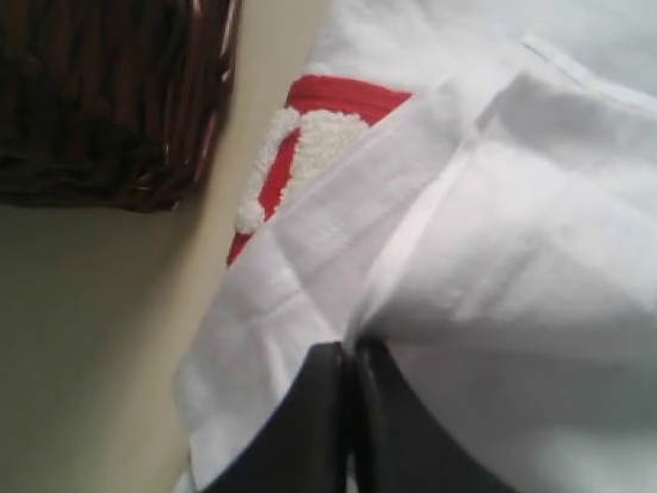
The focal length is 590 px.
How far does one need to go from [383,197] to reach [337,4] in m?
0.073

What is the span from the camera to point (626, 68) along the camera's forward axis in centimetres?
18.0

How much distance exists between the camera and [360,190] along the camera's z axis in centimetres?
16.7

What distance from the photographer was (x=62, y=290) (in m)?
0.264

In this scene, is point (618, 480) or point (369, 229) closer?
point (618, 480)

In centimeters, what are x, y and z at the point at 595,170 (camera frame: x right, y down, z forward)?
(7.0, -2.0, 15.5)

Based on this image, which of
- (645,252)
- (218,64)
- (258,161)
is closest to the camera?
(645,252)

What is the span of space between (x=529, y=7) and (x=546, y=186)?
73mm

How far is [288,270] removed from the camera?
0.171 meters

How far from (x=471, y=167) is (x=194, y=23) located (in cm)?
12.8

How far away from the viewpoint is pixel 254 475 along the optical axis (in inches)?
2.88

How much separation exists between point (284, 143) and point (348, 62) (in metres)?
0.032

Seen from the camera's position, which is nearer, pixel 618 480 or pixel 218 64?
pixel 618 480

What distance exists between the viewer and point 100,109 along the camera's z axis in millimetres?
185

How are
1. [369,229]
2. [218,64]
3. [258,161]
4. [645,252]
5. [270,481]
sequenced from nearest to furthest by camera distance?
[270,481], [645,252], [369,229], [258,161], [218,64]

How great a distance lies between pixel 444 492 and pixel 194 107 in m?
0.194

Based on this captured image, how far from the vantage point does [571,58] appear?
0.587 feet

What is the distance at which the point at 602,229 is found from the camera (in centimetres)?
14.4

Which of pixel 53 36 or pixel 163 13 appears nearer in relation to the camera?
pixel 53 36

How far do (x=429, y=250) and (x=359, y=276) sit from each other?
26 millimetres

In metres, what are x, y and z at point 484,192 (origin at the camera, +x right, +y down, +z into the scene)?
(0.041, -0.014, 0.152)

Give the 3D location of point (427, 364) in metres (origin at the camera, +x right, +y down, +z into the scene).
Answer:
(0.025, 0.029, 0.149)

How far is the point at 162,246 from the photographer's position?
0.251 meters
